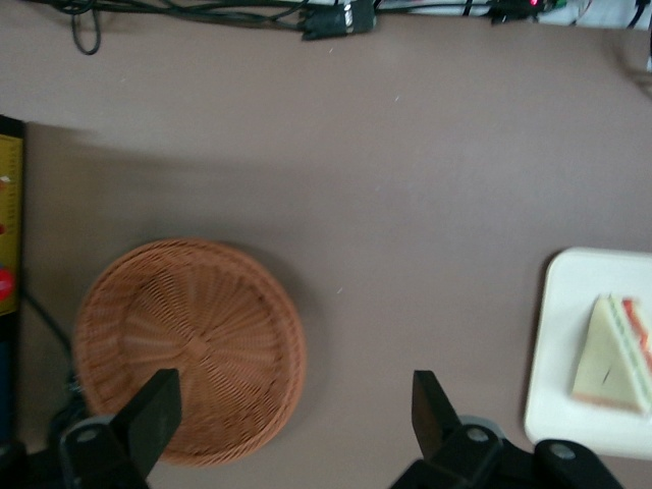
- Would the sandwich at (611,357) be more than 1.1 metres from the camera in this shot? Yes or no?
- no
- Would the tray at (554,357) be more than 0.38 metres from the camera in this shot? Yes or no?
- yes
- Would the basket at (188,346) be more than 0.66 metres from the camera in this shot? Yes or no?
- no
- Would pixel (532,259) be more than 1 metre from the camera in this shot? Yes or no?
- no
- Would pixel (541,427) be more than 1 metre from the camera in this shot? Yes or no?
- no
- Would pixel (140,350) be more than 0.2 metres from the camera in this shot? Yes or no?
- yes
